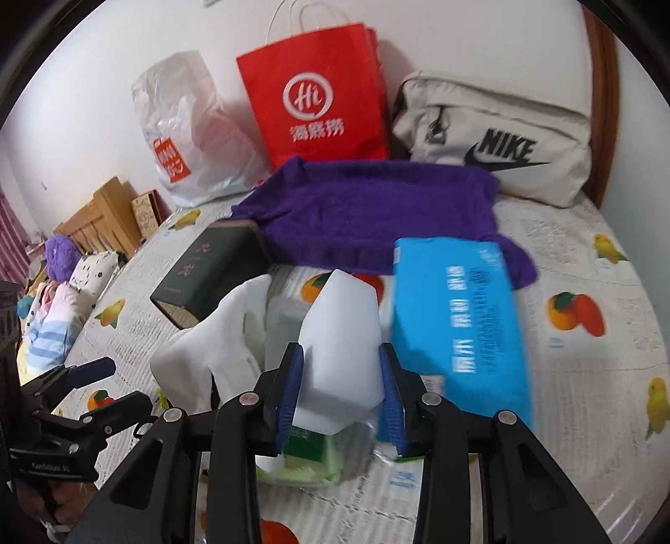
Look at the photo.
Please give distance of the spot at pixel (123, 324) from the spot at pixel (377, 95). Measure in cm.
Approx. 52.3 centimeters
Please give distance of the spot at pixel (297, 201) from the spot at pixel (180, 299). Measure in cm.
Approx. 24.6 centimeters
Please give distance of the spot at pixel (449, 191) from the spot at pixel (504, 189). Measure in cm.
Approx. 9.6 centimeters
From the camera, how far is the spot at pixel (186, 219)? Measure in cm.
Approx. 45.1 centimeters
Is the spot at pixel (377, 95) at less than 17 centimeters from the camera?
No
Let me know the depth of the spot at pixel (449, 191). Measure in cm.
Approx. 32.9 centimeters
